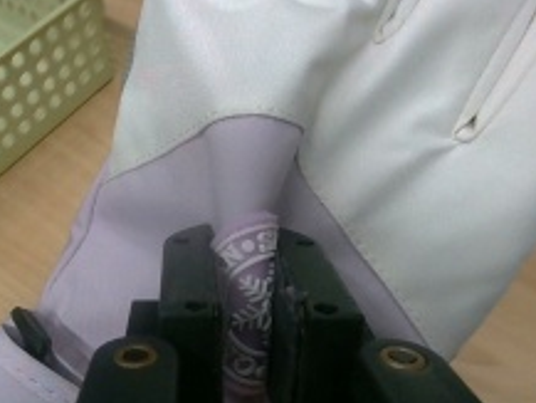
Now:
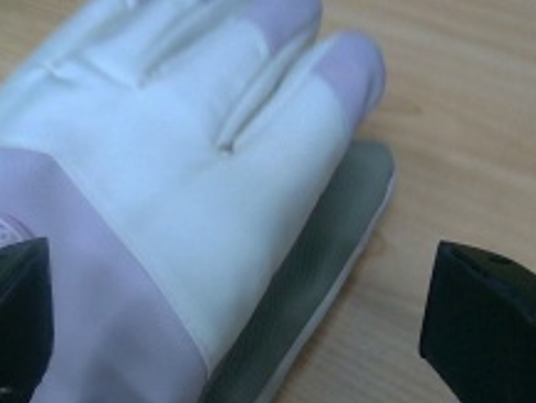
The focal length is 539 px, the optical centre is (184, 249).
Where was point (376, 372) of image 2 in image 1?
hidden
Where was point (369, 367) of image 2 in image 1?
hidden
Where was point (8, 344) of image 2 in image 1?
on the gripper
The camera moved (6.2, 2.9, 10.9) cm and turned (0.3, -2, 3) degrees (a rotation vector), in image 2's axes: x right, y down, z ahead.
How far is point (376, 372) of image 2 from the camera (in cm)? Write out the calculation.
Match in image 1: hidden, so can't triangulate
Estimated depth ≈ 15.8 cm
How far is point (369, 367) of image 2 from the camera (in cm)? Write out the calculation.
Match in image 1: hidden, so can't triangulate
Estimated depth ≈ 15.9 cm
